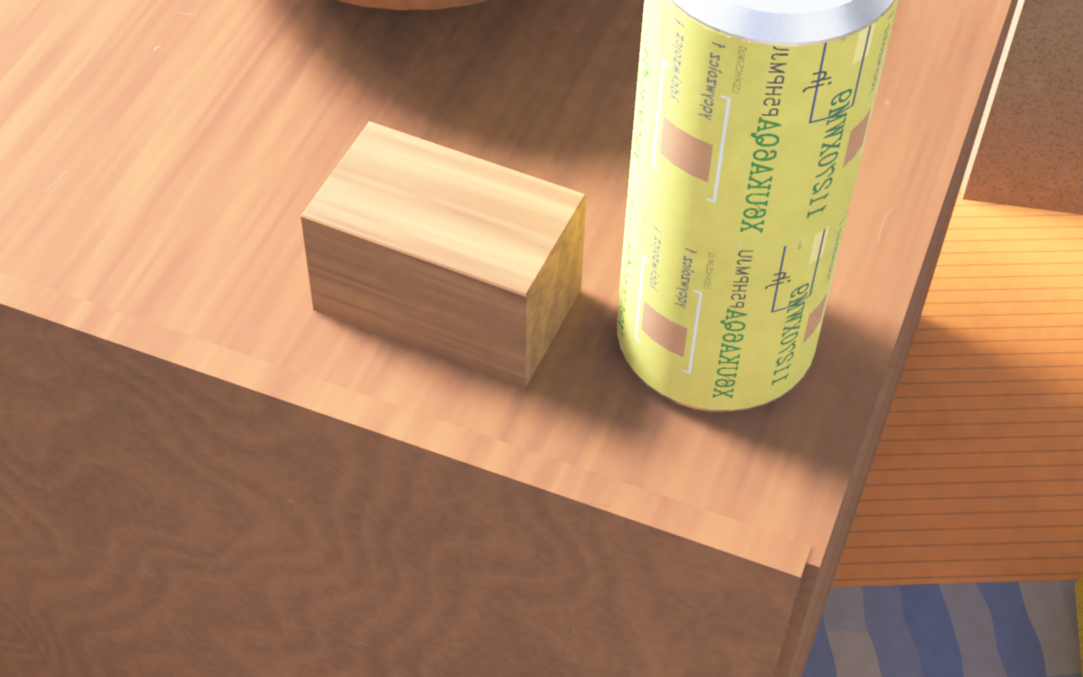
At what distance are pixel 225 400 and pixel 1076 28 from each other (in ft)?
1.792

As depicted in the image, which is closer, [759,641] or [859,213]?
[759,641]

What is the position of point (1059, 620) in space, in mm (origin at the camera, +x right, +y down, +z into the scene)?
(238, 129, 781)

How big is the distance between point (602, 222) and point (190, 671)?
0.793 feet

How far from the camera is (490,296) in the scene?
423 mm

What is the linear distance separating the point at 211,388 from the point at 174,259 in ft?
0.141

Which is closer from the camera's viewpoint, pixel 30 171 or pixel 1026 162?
pixel 30 171

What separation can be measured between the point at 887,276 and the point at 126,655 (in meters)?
0.316

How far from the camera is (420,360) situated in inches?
17.80

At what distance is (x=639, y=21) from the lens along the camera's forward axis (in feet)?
1.761

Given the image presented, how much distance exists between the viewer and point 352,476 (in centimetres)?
45.9

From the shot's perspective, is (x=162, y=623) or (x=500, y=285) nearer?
(x=500, y=285)

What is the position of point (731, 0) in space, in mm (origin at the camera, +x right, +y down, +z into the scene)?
(38, -68, 341)

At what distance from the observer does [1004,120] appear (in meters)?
0.894

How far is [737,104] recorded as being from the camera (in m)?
0.355

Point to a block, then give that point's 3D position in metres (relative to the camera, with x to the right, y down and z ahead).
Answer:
[445, 252], at (-0.024, -0.021, 0.424)

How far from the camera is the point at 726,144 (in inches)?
14.34

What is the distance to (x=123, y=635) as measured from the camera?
606mm
